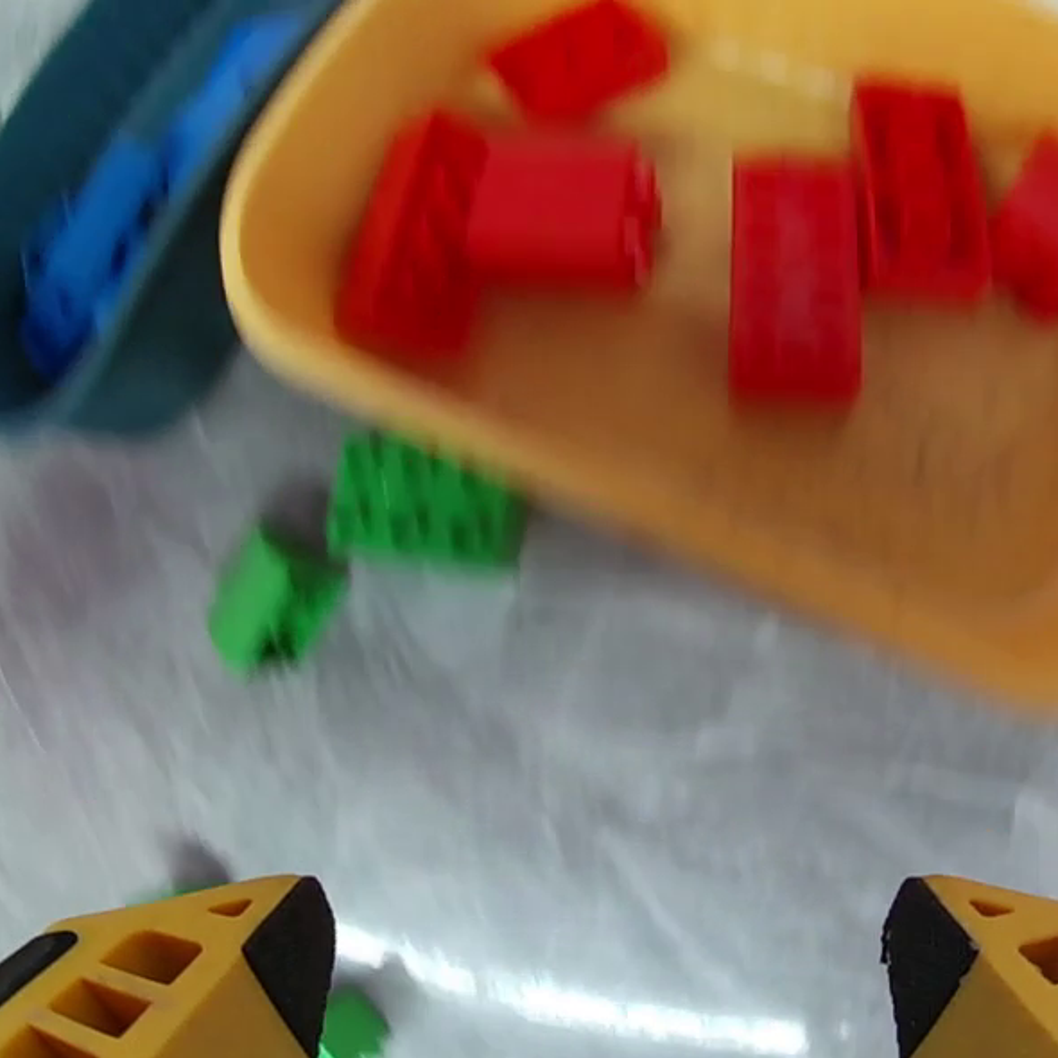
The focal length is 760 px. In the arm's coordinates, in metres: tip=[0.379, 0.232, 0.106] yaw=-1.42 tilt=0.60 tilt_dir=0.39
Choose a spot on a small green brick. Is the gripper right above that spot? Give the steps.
Small green brick: at (278, 596)
Going straight down, the gripper lands at: (675, 784)
Error right in the image ≈ -0.094 m
Error up in the image ≈ 0.047 m
Image right, in the arm's axes = (cos(yaw), sin(yaw)) = (cos(-1.42), sin(-1.42)) = (0.150, -0.989)
Image up, in the arm's axes = (-sin(yaw), cos(yaw)) = (0.989, 0.150)
Move = error right × image right + error up × image up = -0.094 × (0.150, -0.989) + 0.047 × (0.989, 0.150) = (0.032, 0.100) m
Target = tip + move = (0.379, 0.232) + (0.032, 0.100) = (0.411, 0.332) m
Length of the move = √(0.032² + 0.100²) = 0.105 m
Lined up (within 0.02 m)? 0.105 ≥ 0.02, so no
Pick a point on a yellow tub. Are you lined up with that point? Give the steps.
Yellow tub: at (1030, 508)
Going straight down, the gripper lands at: (675, 784)
Error right in the image ≈ 0.095 m
Error up in the image ≈ 0.067 m
Image right, in the arm's axes = (cos(yaw), sin(yaw)) = (cos(-1.42), sin(-1.42)) = (0.150, -0.989)
Image up, in the arm's axes = (-sin(yaw), cos(yaw)) = (0.989, 0.150)
Move = error right × image right + error up × image up = 0.095 × (0.150, -0.989) + 0.067 × (0.989, 0.150) = (0.081, -0.084) m
Target = tip + move = (0.379, 0.232) + (0.081, -0.084) = (0.460, 0.148) m
Length of the move = √(0.081² + (-0.084)²) = 0.117 m
Lined up (within 0.02 m)? 0.117 ≥ 0.02, so no
